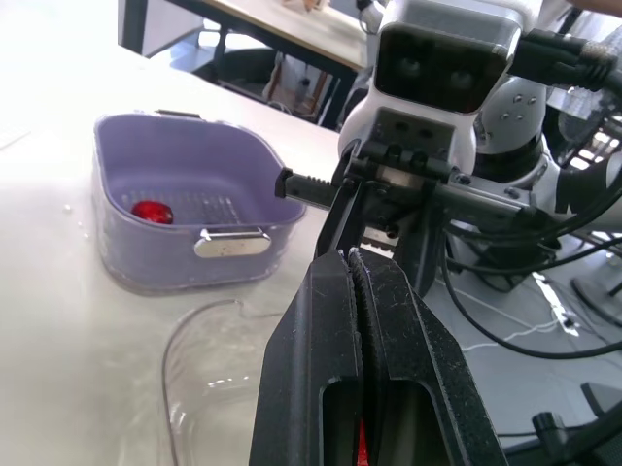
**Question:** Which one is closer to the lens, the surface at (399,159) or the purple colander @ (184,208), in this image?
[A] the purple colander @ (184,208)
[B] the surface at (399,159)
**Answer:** [B] the surface at (399,159)

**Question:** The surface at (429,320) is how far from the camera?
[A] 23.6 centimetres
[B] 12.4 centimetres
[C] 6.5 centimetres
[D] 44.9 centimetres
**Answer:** [C] 6.5 centimetres

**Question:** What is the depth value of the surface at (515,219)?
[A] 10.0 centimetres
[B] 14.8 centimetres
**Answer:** [B] 14.8 centimetres

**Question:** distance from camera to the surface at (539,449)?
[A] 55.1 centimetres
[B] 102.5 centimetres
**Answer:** [A] 55.1 centimetres

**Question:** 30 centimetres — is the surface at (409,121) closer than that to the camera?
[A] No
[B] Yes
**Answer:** [B] Yes

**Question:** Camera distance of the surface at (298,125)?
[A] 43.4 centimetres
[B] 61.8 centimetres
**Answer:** [B] 61.8 centimetres

